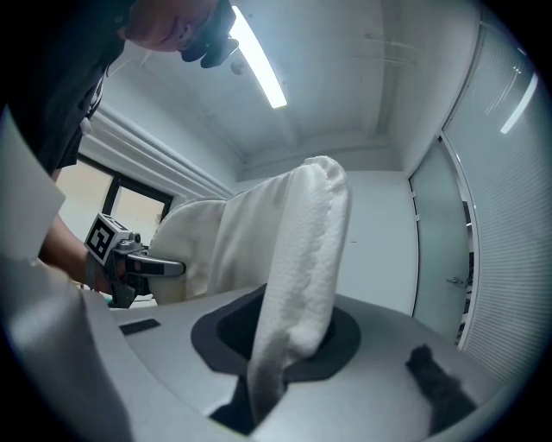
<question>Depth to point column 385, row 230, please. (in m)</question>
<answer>1.47m</answer>
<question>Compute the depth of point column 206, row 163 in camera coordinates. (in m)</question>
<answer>2.09m</answer>
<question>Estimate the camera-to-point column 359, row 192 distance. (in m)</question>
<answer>1.75m</answer>
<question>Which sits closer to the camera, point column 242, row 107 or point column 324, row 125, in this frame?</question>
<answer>point column 242, row 107</answer>
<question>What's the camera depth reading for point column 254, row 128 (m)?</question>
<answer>2.25m</answer>
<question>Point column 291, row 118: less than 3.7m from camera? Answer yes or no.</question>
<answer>yes</answer>
